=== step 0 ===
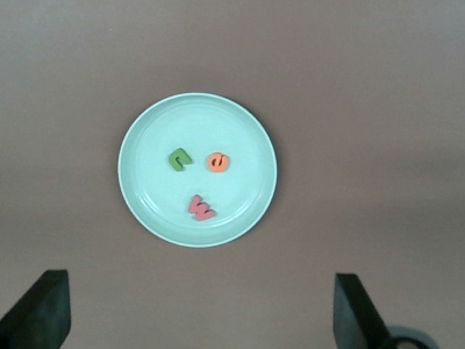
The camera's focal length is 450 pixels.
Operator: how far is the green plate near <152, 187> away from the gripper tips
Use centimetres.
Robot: 43.6
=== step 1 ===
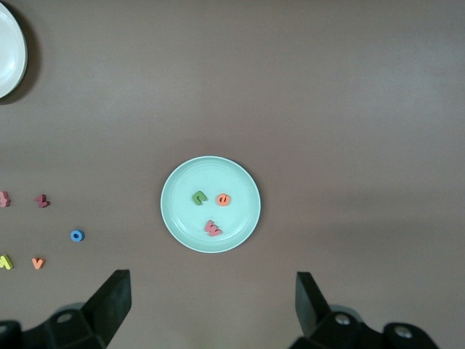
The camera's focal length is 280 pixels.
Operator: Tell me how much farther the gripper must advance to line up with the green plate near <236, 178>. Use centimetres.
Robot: 40.6
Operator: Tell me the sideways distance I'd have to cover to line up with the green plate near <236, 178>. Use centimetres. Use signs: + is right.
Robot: 1.9
